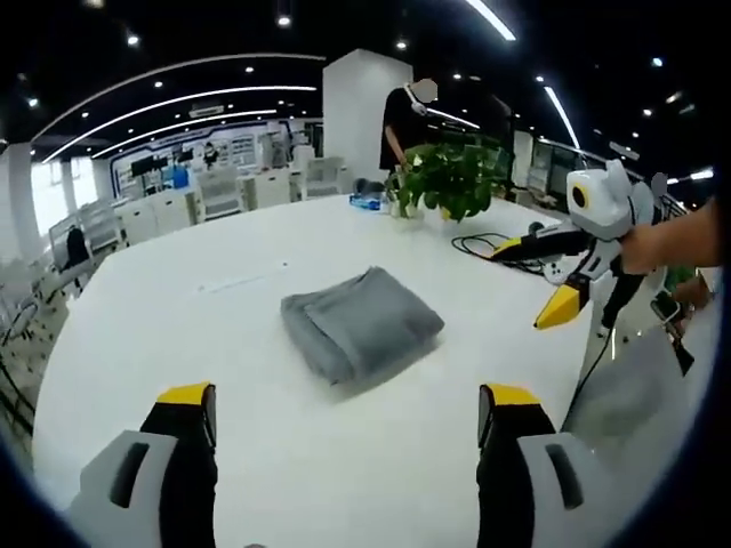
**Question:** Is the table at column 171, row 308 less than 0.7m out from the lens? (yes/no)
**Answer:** Yes

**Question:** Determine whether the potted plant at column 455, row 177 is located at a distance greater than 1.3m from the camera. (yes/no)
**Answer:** No

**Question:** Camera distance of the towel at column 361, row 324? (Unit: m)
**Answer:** 0.312

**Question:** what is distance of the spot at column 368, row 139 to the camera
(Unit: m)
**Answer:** 2.938

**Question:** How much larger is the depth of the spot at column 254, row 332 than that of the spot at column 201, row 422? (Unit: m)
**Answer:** 0.280

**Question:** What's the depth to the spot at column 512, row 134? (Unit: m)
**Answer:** 1.421

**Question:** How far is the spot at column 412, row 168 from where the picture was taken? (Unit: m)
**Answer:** 0.741

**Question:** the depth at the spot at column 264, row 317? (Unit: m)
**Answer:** 0.377

